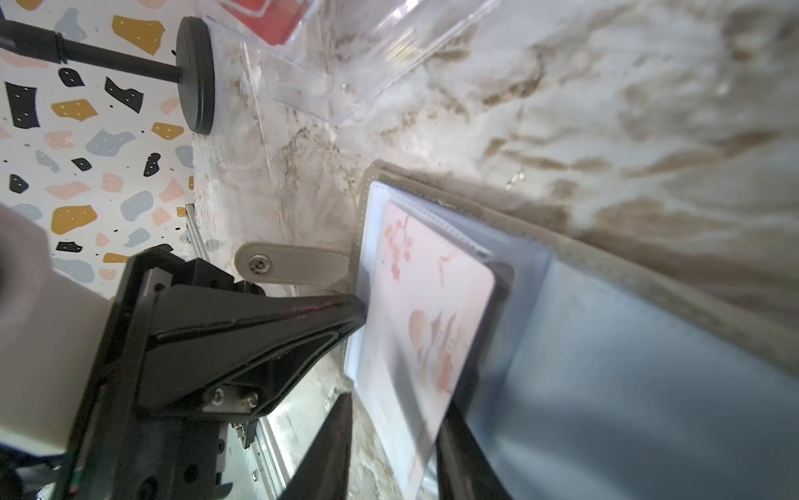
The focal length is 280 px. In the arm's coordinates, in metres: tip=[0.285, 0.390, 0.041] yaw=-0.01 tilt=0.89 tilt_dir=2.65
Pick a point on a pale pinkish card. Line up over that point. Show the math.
Pale pinkish card: at (431, 285)
Going straight down, the gripper lands at: (403, 403)
Error right in the image ≈ 0.013 m
Error up in the image ≈ 0.041 m
Image right, in the arm's axes = (cos(yaw), sin(yaw)) = (cos(-0.01), sin(-0.01)) = (1.000, -0.010)
Image up, in the arm's axes = (-sin(yaw), cos(yaw)) = (0.010, 1.000)
Move = error right · image right + error up · image up = 0.013 · (1.000, -0.010) + 0.041 · (0.010, 1.000) = (0.013, 0.041) m
New position = tip + move = (0.285, 0.390) + (0.013, 0.041) = (0.298, 0.431) m
Length of the move = √(0.013² + 0.041²) = 0.043 m
Lined up before the move (within 0.02 m)? 0.043 ≥ 0.02, so no
